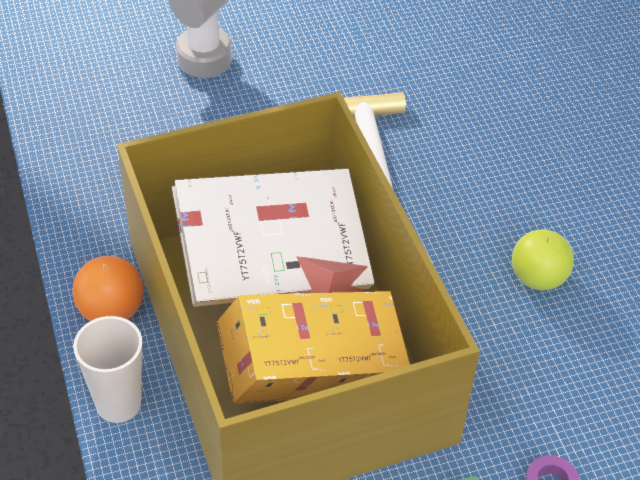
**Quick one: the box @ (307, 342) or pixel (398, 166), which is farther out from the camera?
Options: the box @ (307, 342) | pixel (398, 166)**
pixel (398, 166)

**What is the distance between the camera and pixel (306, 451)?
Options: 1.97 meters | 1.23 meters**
1.23 meters

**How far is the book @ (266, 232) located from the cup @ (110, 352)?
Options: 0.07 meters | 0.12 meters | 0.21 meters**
0.21 meters

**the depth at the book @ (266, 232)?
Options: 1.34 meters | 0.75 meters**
1.34 meters

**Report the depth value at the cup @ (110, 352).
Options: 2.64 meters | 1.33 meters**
1.33 meters

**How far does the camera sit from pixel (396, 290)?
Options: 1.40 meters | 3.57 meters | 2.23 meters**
1.40 meters

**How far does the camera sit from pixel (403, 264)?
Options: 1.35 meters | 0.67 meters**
1.35 meters

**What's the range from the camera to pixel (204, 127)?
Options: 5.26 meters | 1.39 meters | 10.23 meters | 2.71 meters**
1.39 meters

